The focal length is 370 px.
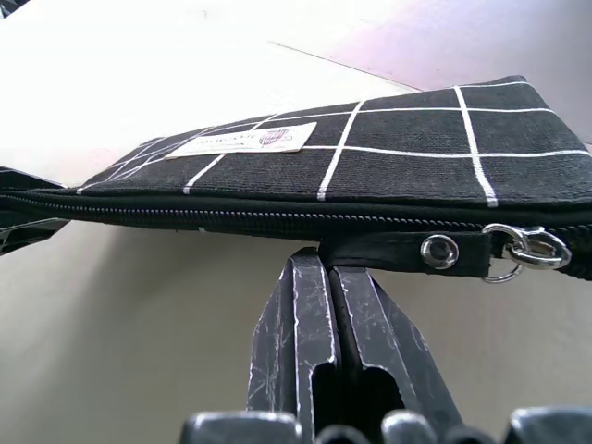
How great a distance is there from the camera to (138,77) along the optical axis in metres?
0.294

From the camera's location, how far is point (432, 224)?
85 millimetres

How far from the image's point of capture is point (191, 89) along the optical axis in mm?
259

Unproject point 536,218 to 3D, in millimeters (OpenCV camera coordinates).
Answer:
(54, -1, 80)

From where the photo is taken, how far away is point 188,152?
14.8 centimetres

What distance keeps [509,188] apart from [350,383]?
0.060 m

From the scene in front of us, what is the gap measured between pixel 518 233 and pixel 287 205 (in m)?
0.054

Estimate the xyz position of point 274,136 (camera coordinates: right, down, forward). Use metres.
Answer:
(-0.007, -0.032, 0.136)

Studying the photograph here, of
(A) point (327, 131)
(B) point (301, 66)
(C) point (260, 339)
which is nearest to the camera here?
(C) point (260, 339)

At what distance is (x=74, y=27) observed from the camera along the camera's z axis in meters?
0.390

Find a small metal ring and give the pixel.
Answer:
(518, 252)

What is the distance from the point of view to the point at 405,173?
0.321ft

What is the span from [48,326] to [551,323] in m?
0.228

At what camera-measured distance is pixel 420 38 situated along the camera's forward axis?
0.217 metres

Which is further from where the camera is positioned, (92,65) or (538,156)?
(92,65)

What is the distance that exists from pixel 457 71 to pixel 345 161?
0.130 metres

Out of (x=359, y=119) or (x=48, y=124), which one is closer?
(x=359, y=119)

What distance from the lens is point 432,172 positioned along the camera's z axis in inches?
3.77
